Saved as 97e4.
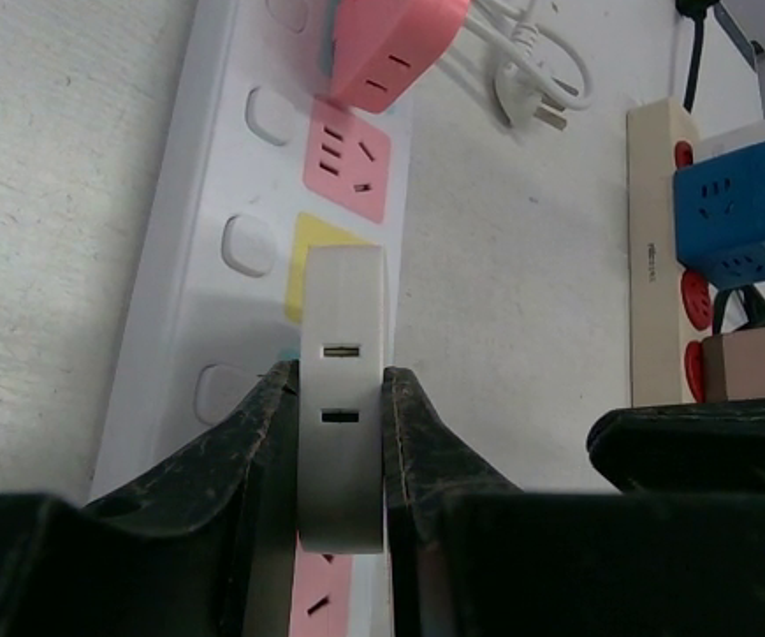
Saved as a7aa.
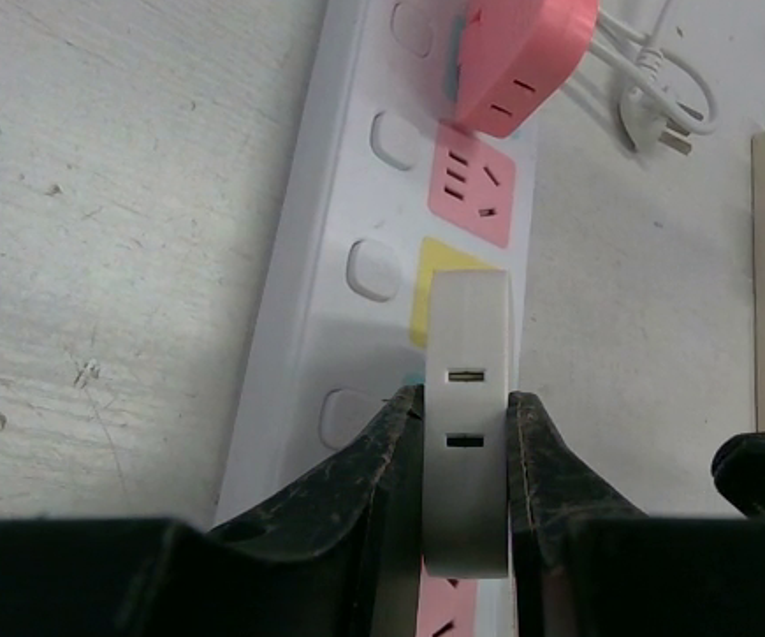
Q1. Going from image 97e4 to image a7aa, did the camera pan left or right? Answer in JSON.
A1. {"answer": "left"}

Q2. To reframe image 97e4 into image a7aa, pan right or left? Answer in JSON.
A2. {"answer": "left"}

